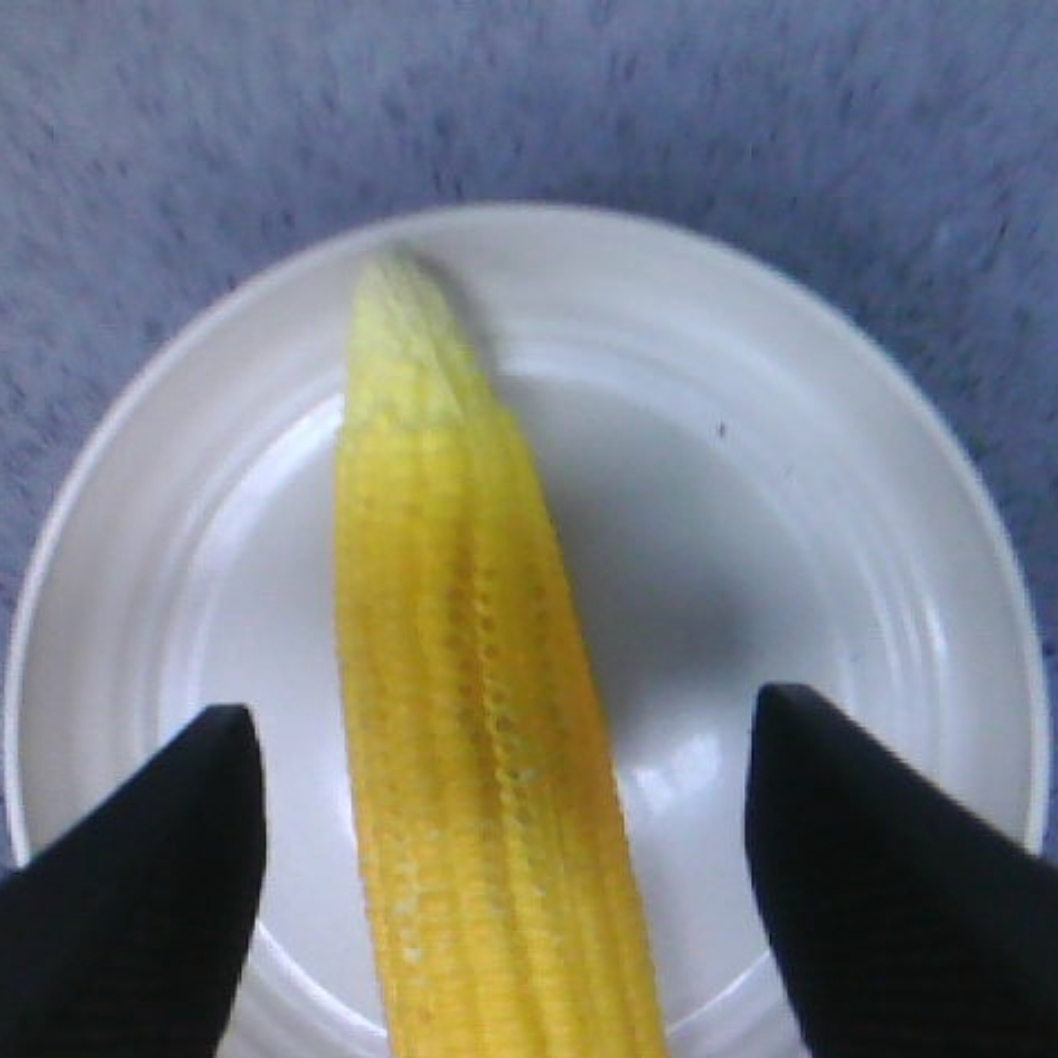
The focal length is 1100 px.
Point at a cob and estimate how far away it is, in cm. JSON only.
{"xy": [506, 907], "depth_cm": 18.3}
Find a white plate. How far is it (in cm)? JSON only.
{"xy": [775, 515], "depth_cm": 22.3}
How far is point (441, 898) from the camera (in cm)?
18.3
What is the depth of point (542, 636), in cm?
19.2
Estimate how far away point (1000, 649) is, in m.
0.206
